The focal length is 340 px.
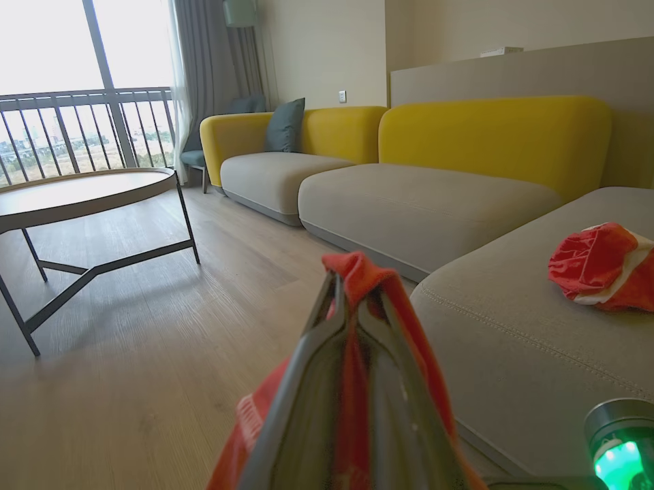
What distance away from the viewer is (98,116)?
114.77 inches

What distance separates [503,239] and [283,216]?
4.495 ft

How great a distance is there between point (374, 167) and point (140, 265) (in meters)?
1.235

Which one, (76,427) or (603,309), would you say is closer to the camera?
(603,309)

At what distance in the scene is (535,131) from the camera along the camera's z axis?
1173 mm

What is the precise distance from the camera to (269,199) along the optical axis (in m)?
1.989

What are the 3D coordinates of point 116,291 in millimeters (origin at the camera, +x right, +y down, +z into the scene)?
(-874, 193, 1473)

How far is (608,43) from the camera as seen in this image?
1105 millimetres

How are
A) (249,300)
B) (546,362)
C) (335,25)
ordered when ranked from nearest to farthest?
(546,362)
(249,300)
(335,25)

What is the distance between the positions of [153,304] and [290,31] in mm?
2483

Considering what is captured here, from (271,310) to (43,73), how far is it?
2.868 metres

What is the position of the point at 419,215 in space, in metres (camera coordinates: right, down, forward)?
(0.308, -0.099, 1.083)

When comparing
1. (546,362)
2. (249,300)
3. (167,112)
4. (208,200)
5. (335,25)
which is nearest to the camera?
(546,362)

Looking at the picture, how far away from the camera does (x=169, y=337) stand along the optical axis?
114.7cm

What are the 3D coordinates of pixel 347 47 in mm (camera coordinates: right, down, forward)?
(142, -1395, 2284)

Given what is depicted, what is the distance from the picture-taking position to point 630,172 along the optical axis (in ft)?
3.830

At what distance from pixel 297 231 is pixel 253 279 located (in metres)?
0.513

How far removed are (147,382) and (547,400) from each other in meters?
0.972

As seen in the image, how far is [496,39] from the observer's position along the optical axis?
65.88 inches

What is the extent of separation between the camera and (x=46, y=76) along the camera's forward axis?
8.663 feet

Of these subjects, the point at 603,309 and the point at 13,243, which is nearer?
the point at 603,309

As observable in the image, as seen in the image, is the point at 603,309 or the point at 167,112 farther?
the point at 167,112

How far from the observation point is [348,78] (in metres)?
2.370
